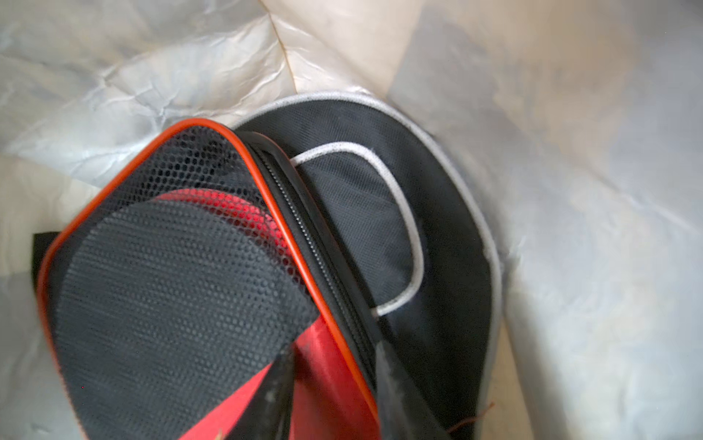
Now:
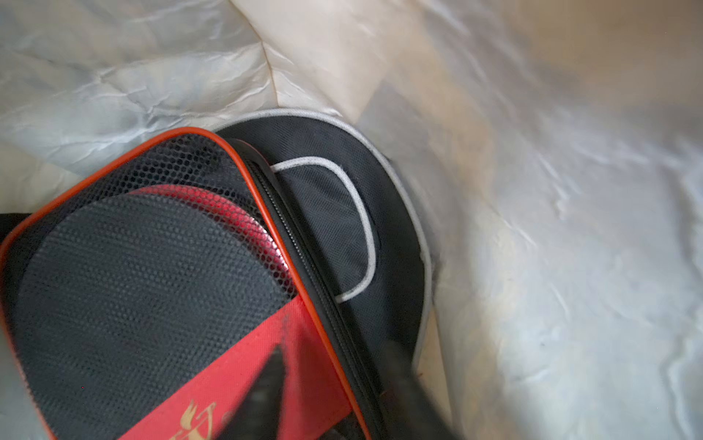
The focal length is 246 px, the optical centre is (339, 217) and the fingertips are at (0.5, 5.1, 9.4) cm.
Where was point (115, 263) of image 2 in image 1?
[136, 276]
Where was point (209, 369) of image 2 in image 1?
[236, 395]
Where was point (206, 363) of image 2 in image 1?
[233, 388]
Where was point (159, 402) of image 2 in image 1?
[187, 428]
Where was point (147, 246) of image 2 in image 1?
[165, 257]
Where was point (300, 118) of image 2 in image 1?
[321, 101]
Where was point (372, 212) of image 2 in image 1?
[414, 203]
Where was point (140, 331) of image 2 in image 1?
[165, 349]
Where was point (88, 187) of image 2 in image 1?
[107, 198]
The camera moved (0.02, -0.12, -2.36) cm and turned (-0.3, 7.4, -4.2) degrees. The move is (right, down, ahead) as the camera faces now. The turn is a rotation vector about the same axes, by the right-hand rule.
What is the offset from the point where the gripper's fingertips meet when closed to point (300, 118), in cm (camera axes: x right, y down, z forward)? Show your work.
Same point in image 1: (321, 101)
Lens distortion: small
Without the rotation = (321, 101) rotated by (0.3, -7.4, 4.2) degrees = (297, 95)
Disparity in y = 95 - 118 = -23 px
Pixels from centre = 95 - 217 = -122 px
Depth = (focal length * move down - pixels from centre * move ahead) / disparity = (246 * (-0.12) - (-122) * (-2.36)) / (-23) = (-29.52 - 287.92) / (-23) = -317.44 / (-23) = 13.8 cm
Right of the camera ≈ -2.2 cm
Down from the camera ≈ -5.2 cm
From the fingertips = (right, down, depth) - fingertips = (-2.2, -5.2, 13.8) - (0.5, 5.1, 9.4) = (-2.7, -10.3, 4.4) cm
Would closing now pinch that exact spot? no
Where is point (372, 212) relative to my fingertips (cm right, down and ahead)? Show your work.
Same point in image 1: (414, 203)
Lens distortion: small
Without the rotation = (414, 203) rotated by (0.3, -7.4, 4.2) degrees = (381, 206)
Disparity in x = 381 - 372 = 9 px, too small to triangulate
Estimated depth ≈ 15.2 cm
Right of the camera = (x - centre x) * depth / focal length = (372 - 339) * 15.2 / 246 = 2.0 cm
Down from the camera = (y - centre y) * depth / focal length = (212 - 217) * 15.2 / 246 = -0.3 cm
From the fingertips = (right, down, depth) - fingertips = (2.0, -0.3, 15.2) - (0.5, 5.1, 9.4) = (1.5, -5.4, 5.8) cm
Would closing now pinch that exact spot? no
